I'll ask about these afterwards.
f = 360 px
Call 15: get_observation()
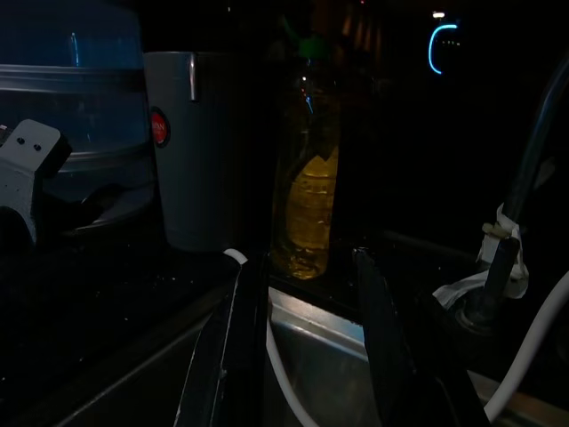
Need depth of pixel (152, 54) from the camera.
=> 407 mm
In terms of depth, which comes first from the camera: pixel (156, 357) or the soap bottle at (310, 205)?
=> pixel (156, 357)
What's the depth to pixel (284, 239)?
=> 451 mm
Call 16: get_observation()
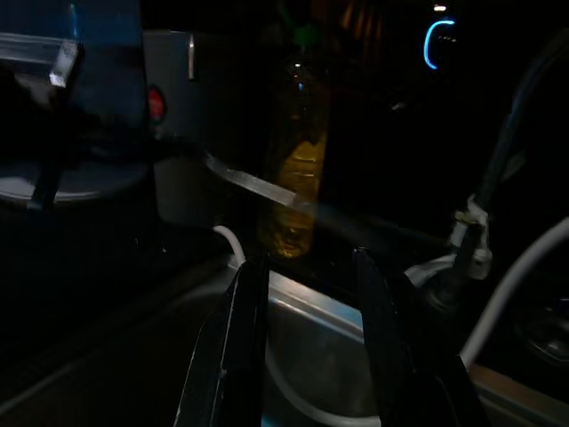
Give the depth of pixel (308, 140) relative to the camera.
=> 413 mm
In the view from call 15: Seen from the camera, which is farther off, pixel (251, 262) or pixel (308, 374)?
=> pixel (308, 374)
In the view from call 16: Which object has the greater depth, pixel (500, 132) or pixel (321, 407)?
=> pixel (321, 407)
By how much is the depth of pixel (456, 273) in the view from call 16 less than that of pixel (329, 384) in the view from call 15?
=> 64 mm
